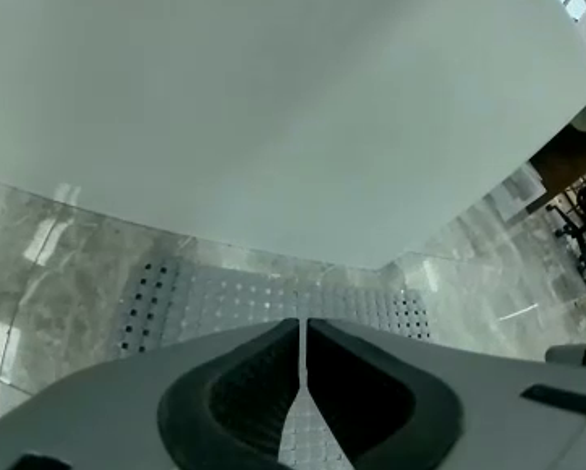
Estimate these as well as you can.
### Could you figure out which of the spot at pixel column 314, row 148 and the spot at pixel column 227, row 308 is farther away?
spot at pixel column 227, row 308

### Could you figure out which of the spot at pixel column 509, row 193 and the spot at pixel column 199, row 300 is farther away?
spot at pixel column 509, row 193

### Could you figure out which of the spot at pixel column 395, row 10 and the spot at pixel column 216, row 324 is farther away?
spot at pixel column 216, row 324

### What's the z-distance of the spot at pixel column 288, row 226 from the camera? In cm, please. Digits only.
43.2

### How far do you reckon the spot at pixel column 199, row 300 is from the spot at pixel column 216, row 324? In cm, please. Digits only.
5.0

